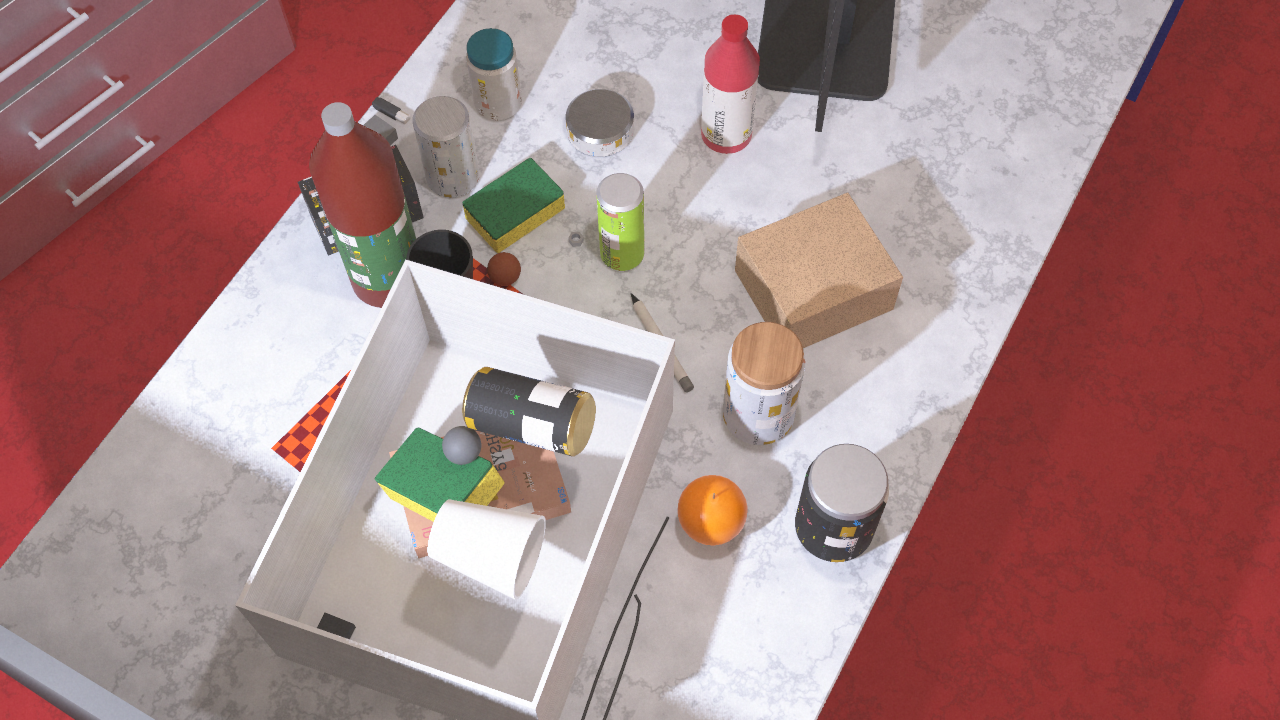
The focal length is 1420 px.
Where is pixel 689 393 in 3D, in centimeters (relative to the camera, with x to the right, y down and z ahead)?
(5.6, 3.8, 161.1)

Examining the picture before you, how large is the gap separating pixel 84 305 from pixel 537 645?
1.292m

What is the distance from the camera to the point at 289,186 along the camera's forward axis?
8.181 ft

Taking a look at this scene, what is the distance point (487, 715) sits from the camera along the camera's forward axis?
1.371 m

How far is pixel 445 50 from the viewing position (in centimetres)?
184.6

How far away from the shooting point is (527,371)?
162.1 cm

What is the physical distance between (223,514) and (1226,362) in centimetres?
162.0

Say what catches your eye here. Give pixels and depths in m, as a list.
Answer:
- ball [461, 445]: 1.433 m
- jar [493, 74]: 1.708 m

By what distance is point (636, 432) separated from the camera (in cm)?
140.1

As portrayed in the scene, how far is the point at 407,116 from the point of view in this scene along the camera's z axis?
178.2cm

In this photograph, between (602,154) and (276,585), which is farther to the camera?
(602,154)

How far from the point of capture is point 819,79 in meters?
1.807

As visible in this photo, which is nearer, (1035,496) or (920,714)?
(920,714)

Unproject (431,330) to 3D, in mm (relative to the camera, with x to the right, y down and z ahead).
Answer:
(-238, -34, 1617)

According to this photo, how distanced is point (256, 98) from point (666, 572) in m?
1.476

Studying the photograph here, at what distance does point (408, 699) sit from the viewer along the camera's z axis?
1435 millimetres

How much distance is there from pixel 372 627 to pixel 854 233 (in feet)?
2.263

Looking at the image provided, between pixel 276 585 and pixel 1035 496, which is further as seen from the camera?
pixel 1035 496
